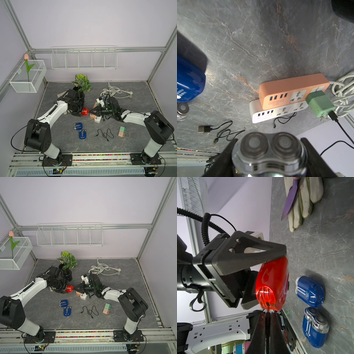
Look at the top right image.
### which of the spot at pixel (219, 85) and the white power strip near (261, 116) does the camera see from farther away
The white power strip near (261, 116)

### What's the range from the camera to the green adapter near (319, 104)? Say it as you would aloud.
Twenty-one centimetres

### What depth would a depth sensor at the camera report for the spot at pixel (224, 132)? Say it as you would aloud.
Twenty-nine centimetres

